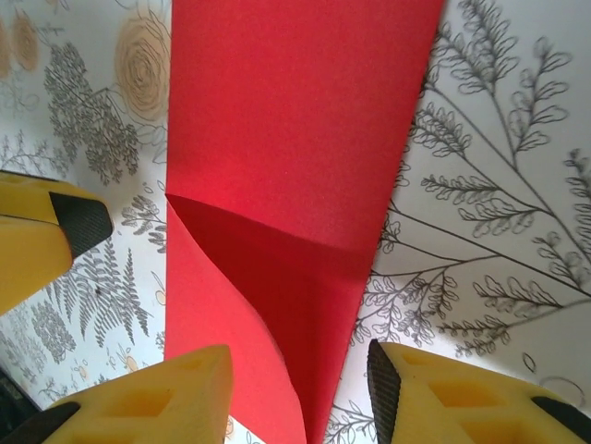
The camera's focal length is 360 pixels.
How far left or right of the fingertips is the red paper seen at (294, 92)?

left 0.2 cm

Should the gripper go up or down in the onboard camera view so it's aimed squarely at the red paper seen at (294, 92)?
A) up
B) down

A)

What depth would a depth sensor at the camera report for the red paper seen at (294, 92)?
A) 10.9 cm
B) 6.4 cm

A)

